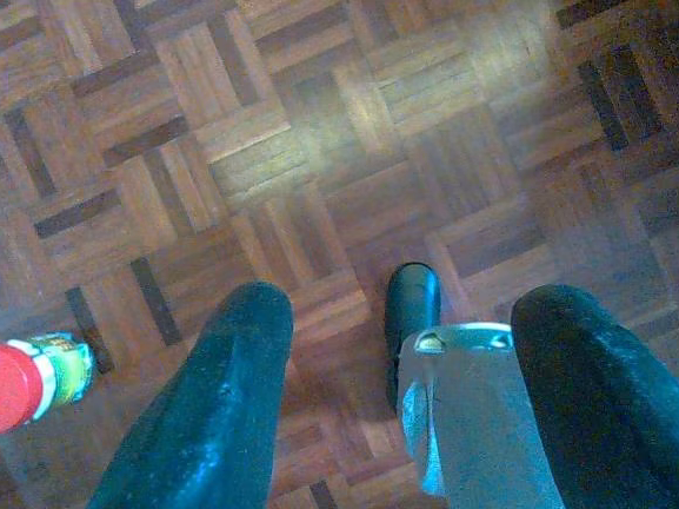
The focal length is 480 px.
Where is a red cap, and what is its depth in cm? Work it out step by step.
Position in the image: (14, 374)
Opposite edges: (15, 349), (15, 425)
Span in pixels = 425 - 349 = 76 px
Real span: about 9.0 cm
Depth = focal length * real span / span in pixels = 480 * 9.0 / 76 = 56.8 cm
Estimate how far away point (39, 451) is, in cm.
67.4
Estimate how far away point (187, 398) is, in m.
0.061
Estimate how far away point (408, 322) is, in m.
0.604
